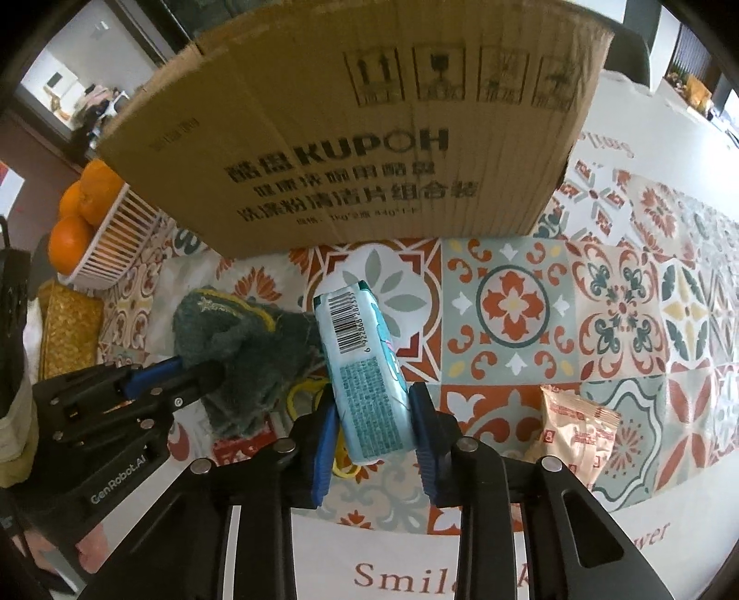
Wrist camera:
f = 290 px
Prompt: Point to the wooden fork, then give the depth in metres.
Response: Wooden fork not visible

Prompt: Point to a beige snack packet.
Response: 577,429

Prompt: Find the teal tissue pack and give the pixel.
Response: 365,369

